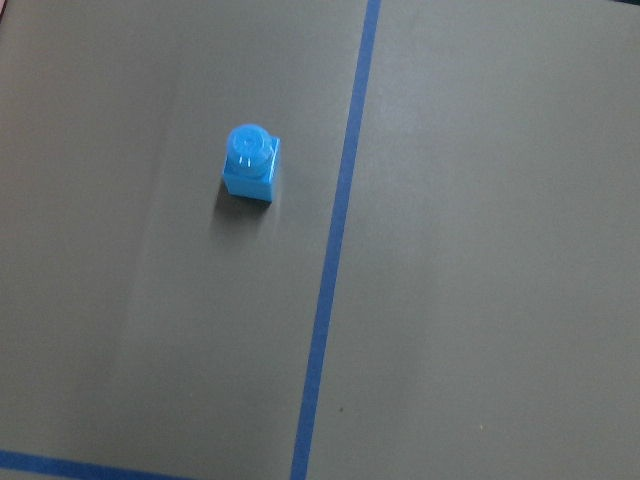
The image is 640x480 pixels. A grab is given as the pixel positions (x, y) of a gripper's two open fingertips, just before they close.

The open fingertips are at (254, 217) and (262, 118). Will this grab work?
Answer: Yes

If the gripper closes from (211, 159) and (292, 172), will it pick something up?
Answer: Yes

